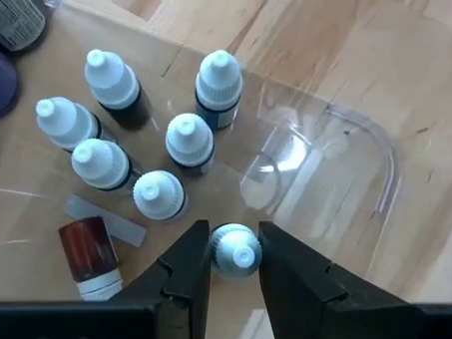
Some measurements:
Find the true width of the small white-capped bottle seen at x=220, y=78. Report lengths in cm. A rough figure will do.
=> 2 centimetres
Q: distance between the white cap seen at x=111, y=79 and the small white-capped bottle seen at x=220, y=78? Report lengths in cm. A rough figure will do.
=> 4 centimetres
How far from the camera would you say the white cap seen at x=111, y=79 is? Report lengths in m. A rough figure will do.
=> 0.11 metres
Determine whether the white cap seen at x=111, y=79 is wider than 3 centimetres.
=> no
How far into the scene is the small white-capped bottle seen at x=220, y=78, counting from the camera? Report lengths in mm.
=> 114 millimetres
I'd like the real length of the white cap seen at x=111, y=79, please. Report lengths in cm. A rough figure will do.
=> 2 centimetres
